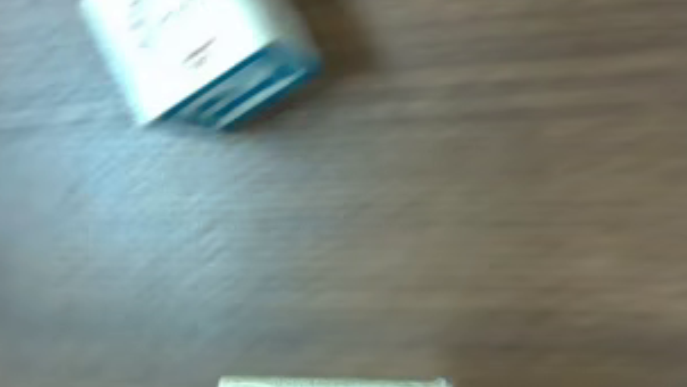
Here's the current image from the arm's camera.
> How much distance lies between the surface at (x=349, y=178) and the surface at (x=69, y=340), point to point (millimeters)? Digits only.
81
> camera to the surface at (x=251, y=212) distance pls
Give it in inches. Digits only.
6.6
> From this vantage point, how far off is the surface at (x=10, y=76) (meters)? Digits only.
0.185
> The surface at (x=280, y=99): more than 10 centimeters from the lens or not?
yes
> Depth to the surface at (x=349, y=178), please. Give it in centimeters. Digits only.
16.1
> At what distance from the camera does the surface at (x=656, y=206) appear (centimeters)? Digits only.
14.5
